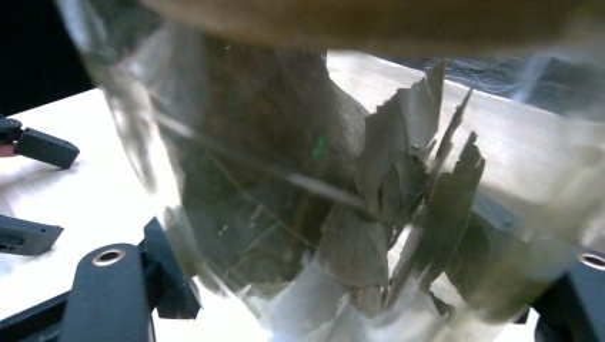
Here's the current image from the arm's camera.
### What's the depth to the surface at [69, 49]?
Roughly 35.4 inches.

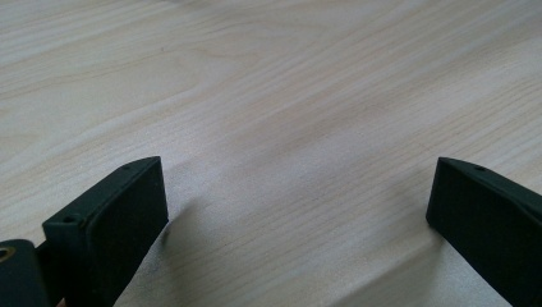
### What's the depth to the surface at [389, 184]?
Roughly 4.3 inches.

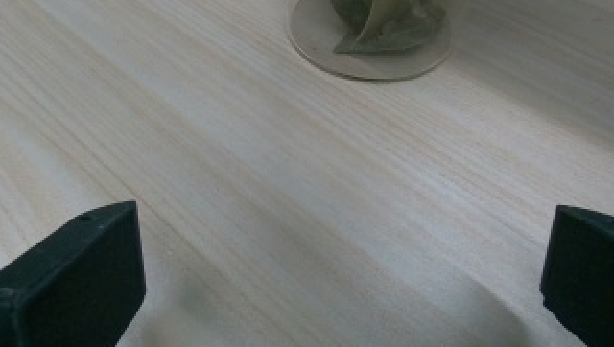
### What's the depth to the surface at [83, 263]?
Roughly 2.4 inches.

